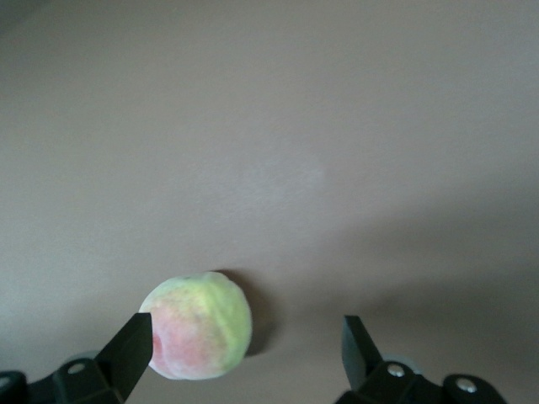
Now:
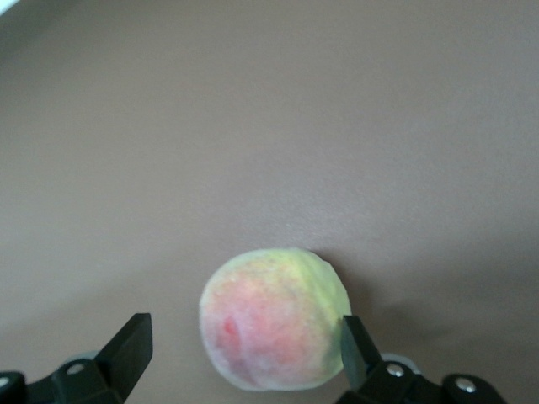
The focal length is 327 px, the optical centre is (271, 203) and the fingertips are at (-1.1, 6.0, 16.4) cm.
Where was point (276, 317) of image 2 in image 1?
[185, 335]
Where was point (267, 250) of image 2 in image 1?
[185, 280]
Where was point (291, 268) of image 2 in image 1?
[199, 298]
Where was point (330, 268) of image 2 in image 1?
[235, 289]
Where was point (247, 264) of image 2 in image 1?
[168, 293]
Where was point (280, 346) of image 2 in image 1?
[187, 354]
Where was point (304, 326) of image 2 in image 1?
[205, 341]
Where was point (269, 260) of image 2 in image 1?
[184, 291]
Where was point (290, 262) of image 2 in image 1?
[199, 293]
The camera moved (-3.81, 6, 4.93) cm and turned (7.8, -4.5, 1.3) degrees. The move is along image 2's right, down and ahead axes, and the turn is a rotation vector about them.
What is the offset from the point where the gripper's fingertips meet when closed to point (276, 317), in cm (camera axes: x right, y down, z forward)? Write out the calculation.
In image 1: (185, 335)
Lens distortion: small
Corrected for the turn = (185, 335) rotated by (-7.8, 4.5, -1.3) degrees = (211, 389)
Disparity in y = 389 − 317 = 72 px
Pixels from centre = 389 − 203 = 186 px
Depth = (focal length × move down − pixels from centre × move ahead) ÷ disparity = (327 × 6 − 186 × 4.93) ÷ 72 = (1962 − 916.98) ÷ 72 = 1045.02 ÷ 72 = 14.5 cm
Right of the camera = (x − centre x) × depth ÷ focal length = (276 − 271) × 14.5 ÷ 327 = 0.2 cm
Down from the camera = (y − centre y) × depth ÷ focal length = (317 − 203) × 14.5 ÷ 327 = 5.1 cm
Offset = (right, down, depth) − fingertips = (0.2, 5.1, 14.5) − (-1.1, 6.0, 16.4) = (1.3, -0.9, -1.9) cm
Between the fingers? maybe
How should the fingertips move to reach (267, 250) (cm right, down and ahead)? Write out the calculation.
In image 1: (185, 280)
Lens distortion: small
Corrected for the turn = (185, 280) rotated by (-7.8, 4.5, -1.3) degrees = (211, 329)
Disparity in y = 329 − 250 = 79 px
Pixels from centre = 329 − 203 = 126 px
Depth = (focal length × move down − pixels from centre × move ahead) ÷ disparity = (327 × 6 − 126 × 4.93) ÷ 79 = (1962 − 621.18) ÷ 79 = 1340.82 ÷ 79 = 17.0 cm
Right of the camera = (x − centre x) × depth ÷ focal length = (267 − 271) × 17.0 ÷ 327 = -0.2 cm
Down from the camera = (y − centre y) × depth ÷ focal length = (250 − 203) × 17.0 ÷ 327 = 2.4 cm
Offset = (right, down, depth) − fingertips = (-0.2, 2.4, 17.0) − (-1.1, 6.0, 16.4) = (0.9, -3.6, 0.6) cm
Between the fingers? no
